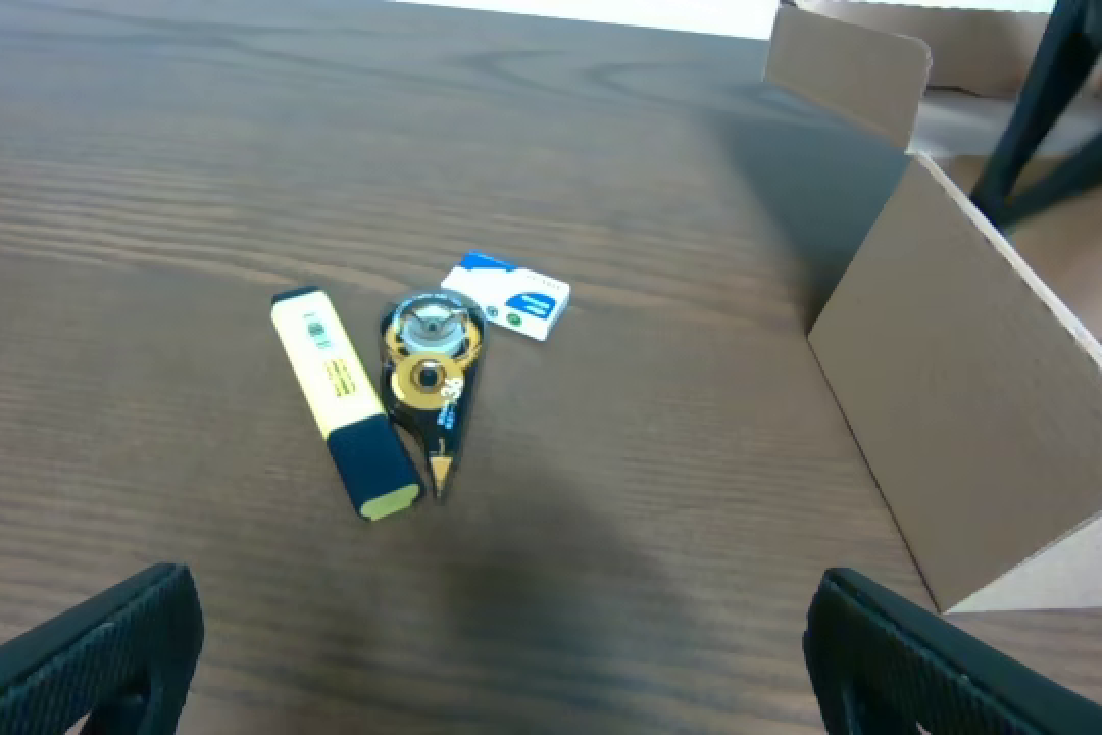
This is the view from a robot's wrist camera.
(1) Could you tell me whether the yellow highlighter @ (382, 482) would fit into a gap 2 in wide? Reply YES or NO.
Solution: YES
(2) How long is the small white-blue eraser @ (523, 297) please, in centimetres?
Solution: Around 5.4 cm, longest side.
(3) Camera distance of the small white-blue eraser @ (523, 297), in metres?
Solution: About 0.300 m.
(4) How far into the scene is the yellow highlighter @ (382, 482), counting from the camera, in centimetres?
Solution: About 23.2 cm.
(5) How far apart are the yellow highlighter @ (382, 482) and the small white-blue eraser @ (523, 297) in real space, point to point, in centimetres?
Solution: Just about 11.2 cm.
